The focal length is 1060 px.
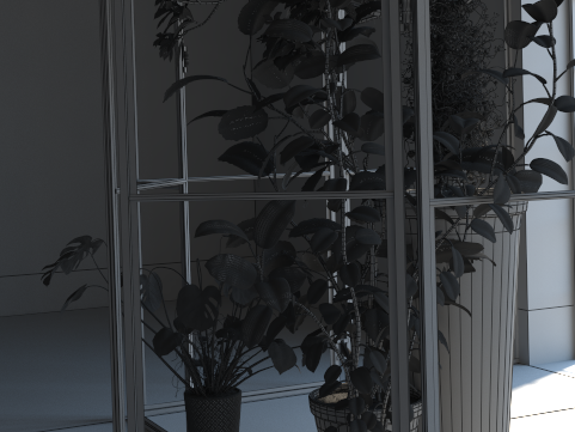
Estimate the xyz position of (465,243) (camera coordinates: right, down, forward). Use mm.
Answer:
(543, 83, 3288)

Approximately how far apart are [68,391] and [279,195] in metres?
3.10

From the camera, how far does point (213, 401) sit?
12.9 feet

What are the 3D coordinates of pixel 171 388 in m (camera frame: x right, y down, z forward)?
(-0.63, 0.92, 5.72)

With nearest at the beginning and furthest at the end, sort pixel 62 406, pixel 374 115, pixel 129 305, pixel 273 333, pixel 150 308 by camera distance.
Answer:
pixel 129 305 < pixel 273 333 < pixel 374 115 < pixel 150 308 < pixel 62 406

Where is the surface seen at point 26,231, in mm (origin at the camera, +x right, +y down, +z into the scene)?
(-2057, 123, 8278)

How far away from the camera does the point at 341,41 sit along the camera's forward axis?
4.01m

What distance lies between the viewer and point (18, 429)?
496cm

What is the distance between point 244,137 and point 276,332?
0.91 m

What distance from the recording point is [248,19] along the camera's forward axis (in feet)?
12.9

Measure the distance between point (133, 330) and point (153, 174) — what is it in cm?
571

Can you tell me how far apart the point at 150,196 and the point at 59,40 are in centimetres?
560

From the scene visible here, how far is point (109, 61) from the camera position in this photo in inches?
138

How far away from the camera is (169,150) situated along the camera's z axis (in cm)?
879

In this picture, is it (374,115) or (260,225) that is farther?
(374,115)

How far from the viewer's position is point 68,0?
8334mm

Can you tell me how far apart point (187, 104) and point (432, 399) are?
20.3 ft

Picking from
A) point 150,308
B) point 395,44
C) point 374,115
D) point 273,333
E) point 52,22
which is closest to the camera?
point 395,44

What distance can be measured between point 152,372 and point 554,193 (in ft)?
11.5

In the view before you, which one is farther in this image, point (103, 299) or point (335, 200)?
point (103, 299)

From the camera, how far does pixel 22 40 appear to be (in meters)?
8.17

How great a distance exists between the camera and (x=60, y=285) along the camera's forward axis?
843 cm

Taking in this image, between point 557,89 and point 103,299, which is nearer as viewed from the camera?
point 557,89
